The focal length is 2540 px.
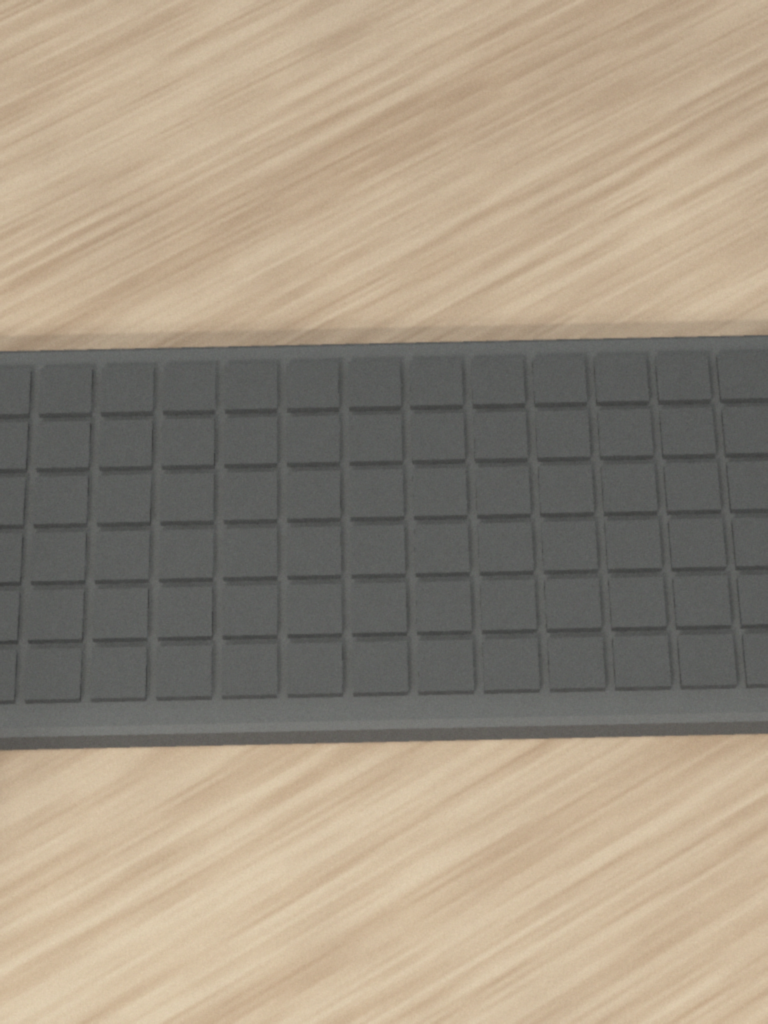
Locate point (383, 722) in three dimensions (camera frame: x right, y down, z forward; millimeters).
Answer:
(0, 61, 733)

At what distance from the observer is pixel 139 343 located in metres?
0.81

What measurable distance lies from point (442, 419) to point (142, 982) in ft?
0.63

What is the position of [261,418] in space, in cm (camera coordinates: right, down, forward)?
(-3.7, -2.9, 77.6)

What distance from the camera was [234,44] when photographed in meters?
0.86

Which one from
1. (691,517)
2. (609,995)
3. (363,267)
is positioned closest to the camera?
(609,995)

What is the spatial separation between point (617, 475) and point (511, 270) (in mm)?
91

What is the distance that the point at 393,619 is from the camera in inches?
29.31

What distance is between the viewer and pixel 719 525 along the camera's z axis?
758mm

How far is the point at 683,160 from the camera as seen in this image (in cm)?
83.9

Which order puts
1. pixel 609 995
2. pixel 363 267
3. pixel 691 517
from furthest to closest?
pixel 363 267 → pixel 691 517 → pixel 609 995

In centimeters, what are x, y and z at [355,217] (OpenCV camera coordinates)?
(-0.9, -9.6, 82.9)

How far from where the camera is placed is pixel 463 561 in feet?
2.47

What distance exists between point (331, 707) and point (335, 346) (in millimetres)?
122

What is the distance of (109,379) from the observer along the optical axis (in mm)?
783

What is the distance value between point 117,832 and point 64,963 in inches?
1.62

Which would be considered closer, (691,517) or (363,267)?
(691,517)

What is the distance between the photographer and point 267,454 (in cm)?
77.0

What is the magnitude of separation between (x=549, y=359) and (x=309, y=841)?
0.551ft

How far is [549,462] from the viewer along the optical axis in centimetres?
77.1

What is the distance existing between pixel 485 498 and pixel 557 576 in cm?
3.3

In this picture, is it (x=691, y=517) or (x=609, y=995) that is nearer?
(x=609, y=995)
